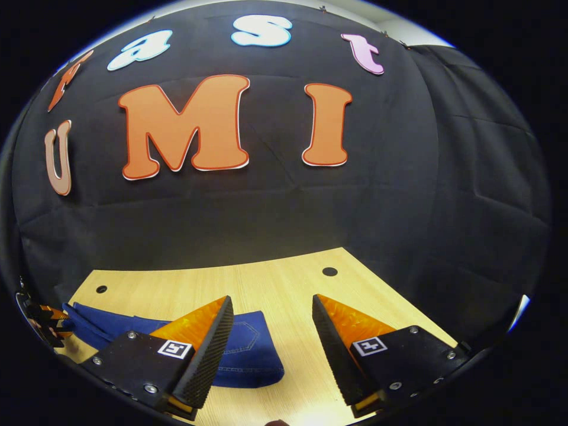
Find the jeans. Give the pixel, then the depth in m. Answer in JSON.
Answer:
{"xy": [242, 355], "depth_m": 0.275}

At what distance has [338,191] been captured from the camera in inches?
24.52

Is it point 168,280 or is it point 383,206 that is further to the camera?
point 383,206

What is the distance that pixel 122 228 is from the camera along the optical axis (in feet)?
1.45

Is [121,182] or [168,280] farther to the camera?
[168,280]

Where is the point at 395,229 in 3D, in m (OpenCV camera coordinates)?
(0.455, 0.074, 0.667)

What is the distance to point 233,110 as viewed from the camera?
0.40 metres

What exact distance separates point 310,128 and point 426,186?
45.6cm

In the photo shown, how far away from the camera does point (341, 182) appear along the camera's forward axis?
1.996 feet

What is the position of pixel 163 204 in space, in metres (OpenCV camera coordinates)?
(-0.341, -0.030, 0.454)

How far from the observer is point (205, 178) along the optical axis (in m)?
0.46

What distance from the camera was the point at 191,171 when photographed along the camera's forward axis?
44.1 cm

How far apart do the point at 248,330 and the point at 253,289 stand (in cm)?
17.6

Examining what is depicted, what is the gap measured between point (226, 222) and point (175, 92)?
17.73 inches

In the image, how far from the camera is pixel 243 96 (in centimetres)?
38.5

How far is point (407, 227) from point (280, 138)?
58.6 cm

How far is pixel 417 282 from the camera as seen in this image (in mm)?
605

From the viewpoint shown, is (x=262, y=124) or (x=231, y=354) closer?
(x=231, y=354)
